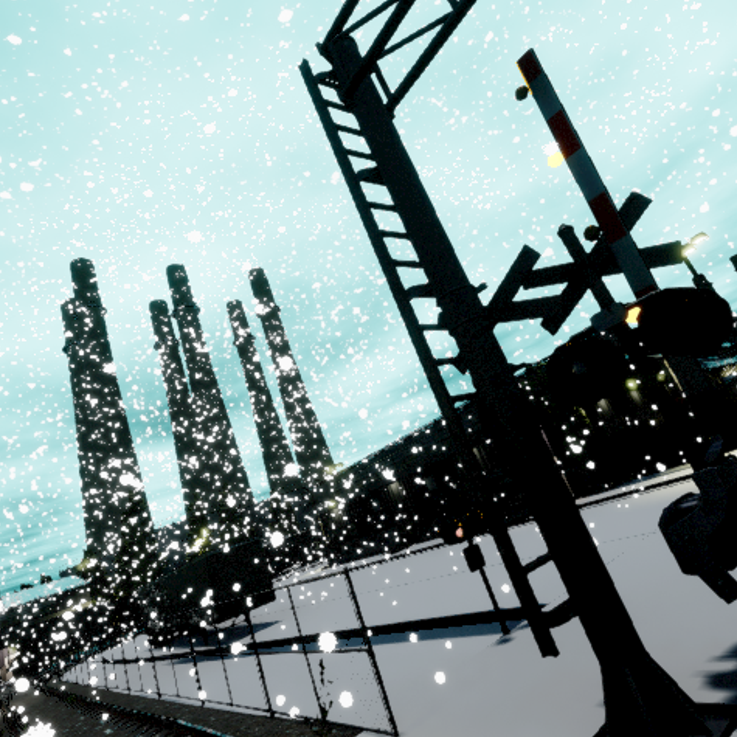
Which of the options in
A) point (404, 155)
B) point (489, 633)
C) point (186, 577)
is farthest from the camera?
point (186, 577)

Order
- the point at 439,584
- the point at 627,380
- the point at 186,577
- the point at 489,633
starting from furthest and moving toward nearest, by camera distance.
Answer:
the point at 627,380 > the point at 186,577 > the point at 439,584 > the point at 489,633

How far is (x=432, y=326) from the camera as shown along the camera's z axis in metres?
6.16

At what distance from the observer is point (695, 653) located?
6.10 metres

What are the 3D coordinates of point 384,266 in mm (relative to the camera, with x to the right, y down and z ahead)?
(181, -1318, 6272)

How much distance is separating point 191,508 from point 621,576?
78.3 meters

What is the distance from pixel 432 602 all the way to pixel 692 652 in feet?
30.4

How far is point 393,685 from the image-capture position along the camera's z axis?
9.40 metres

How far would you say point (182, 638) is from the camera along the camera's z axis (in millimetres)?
30970

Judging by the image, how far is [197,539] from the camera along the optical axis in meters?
77.4

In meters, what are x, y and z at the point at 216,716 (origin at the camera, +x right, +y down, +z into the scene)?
(-3.30, 7.43, 10.81)

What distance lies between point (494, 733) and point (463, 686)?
5.86 ft

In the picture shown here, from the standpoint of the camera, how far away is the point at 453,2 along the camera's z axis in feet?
19.8

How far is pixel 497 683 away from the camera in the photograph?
23.6 feet

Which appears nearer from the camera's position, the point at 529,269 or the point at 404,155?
the point at 529,269

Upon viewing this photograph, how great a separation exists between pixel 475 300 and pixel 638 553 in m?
9.37

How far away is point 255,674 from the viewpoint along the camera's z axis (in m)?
14.5

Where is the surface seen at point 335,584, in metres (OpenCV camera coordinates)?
(-2.31, 14.47, 34.12)

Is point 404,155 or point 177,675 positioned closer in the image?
point 404,155

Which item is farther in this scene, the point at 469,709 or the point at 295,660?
the point at 295,660

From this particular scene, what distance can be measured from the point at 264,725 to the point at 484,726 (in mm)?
4813

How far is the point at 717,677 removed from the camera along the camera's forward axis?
17.8ft

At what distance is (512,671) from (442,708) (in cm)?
120
